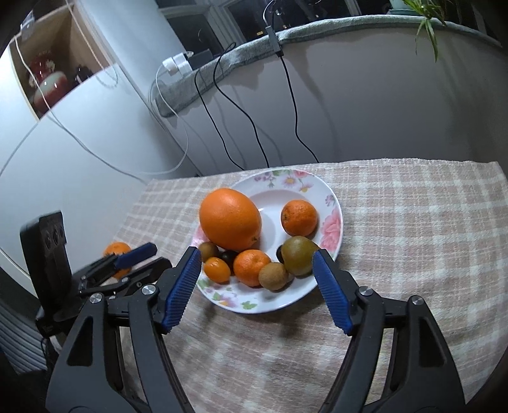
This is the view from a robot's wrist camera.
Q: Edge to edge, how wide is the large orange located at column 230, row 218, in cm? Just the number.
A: 7.4
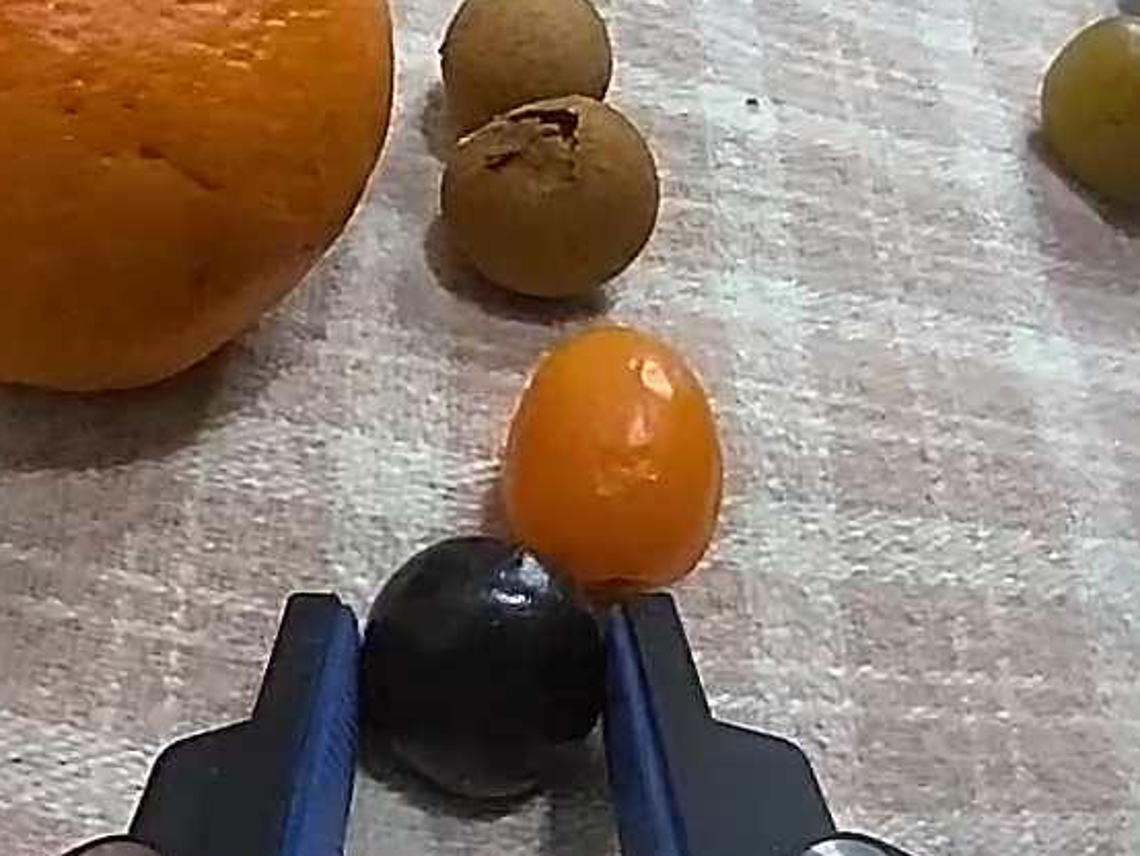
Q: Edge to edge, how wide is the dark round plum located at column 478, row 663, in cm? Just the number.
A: 2.3
